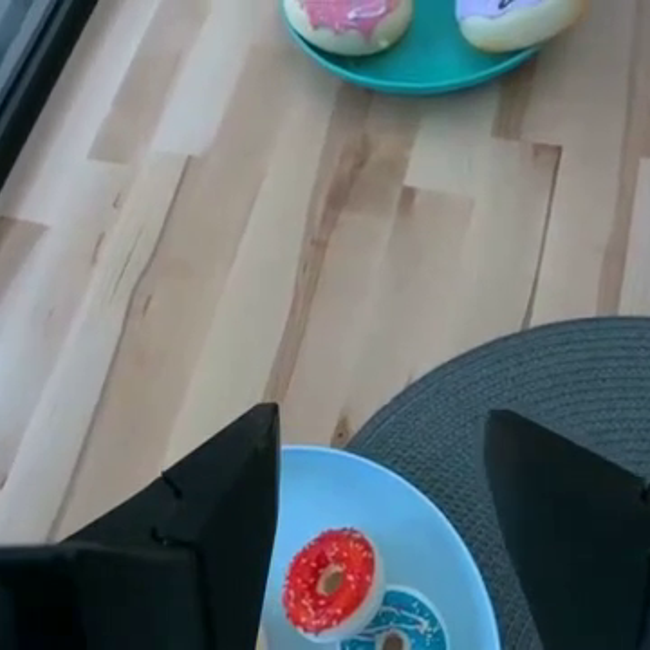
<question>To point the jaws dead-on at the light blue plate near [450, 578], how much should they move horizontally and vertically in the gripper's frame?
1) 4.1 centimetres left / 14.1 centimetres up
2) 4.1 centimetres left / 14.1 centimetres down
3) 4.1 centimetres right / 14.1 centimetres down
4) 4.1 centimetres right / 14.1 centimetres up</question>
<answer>3</answer>
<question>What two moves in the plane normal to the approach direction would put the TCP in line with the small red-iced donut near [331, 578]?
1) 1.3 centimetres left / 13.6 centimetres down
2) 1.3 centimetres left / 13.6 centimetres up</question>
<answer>1</answer>
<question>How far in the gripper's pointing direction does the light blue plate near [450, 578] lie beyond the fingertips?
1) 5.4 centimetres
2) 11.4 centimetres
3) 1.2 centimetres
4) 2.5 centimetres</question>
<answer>2</answer>
